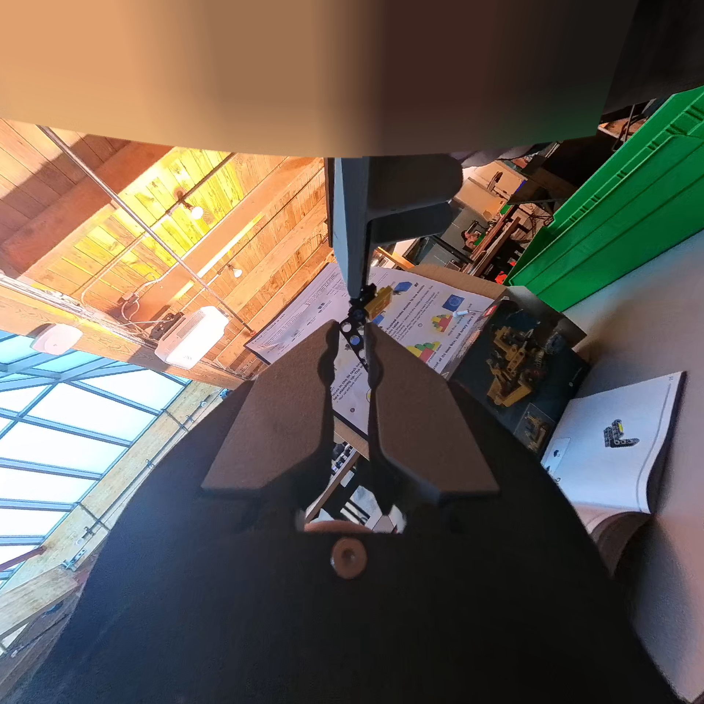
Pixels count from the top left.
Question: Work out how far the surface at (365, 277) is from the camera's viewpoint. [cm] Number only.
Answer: 15.2

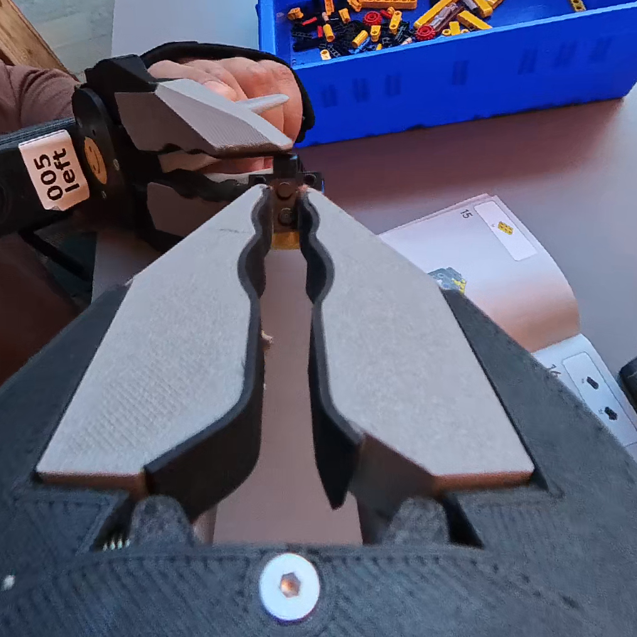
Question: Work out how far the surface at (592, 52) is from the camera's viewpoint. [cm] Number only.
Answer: 32.7

